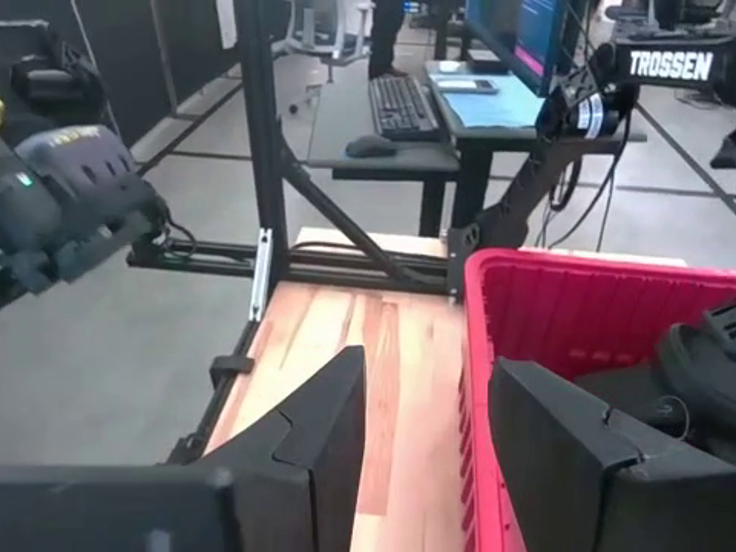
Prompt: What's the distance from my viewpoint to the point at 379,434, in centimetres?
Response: 63.8

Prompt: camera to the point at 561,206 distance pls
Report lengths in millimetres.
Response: 1620

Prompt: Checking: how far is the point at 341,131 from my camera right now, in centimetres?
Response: 127.1

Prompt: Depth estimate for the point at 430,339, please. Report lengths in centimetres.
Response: 78.0

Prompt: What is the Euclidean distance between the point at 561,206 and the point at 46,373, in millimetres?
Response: 1916

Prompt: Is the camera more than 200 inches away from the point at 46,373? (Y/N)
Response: N

